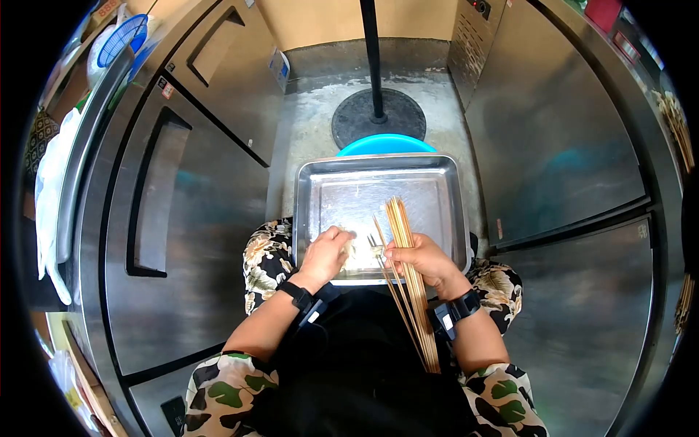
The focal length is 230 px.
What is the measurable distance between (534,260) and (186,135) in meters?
0.855

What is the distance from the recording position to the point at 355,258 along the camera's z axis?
51.0cm

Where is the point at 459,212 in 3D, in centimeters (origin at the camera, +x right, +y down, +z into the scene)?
(22.6, -2.6, 46.9)

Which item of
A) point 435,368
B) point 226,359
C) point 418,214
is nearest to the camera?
point 226,359

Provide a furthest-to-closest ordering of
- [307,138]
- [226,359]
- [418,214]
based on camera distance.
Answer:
1. [307,138]
2. [418,214]
3. [226,359]

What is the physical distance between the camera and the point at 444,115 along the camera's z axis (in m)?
0.954

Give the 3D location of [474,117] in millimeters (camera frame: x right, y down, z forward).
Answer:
(456, -418, 725)

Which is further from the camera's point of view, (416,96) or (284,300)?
(416,96)

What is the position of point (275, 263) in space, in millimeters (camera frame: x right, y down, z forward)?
(-166, 79, 418)

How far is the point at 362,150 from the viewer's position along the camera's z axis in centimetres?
56.4

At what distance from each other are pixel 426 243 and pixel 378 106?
678mm

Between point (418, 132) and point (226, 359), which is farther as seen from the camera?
point (418, 132)

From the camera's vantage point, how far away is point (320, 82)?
1010mm

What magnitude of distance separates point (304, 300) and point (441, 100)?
112.2cm

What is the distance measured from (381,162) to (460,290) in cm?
35.2

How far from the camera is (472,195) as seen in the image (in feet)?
2.791

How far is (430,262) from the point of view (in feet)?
1.075

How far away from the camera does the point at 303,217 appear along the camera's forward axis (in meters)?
0.518

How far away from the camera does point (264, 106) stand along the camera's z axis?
651mm

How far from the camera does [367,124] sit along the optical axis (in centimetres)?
90.0

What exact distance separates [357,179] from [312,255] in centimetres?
22.6

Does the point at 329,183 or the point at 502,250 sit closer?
the point at 329,183

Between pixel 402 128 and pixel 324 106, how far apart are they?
1.376ft
